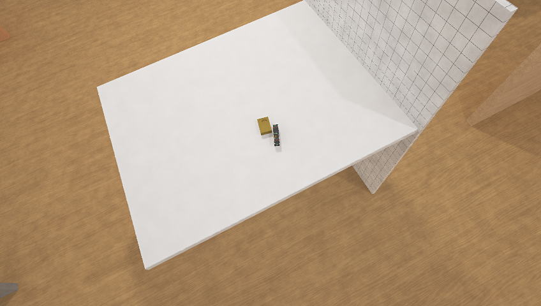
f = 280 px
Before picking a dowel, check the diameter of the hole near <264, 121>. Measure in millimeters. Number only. 23
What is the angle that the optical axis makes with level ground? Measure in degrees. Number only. 64
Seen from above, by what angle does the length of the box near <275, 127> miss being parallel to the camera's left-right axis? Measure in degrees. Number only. 87
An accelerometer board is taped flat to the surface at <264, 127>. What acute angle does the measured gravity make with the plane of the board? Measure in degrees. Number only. 88
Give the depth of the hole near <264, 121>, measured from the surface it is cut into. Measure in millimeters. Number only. 4
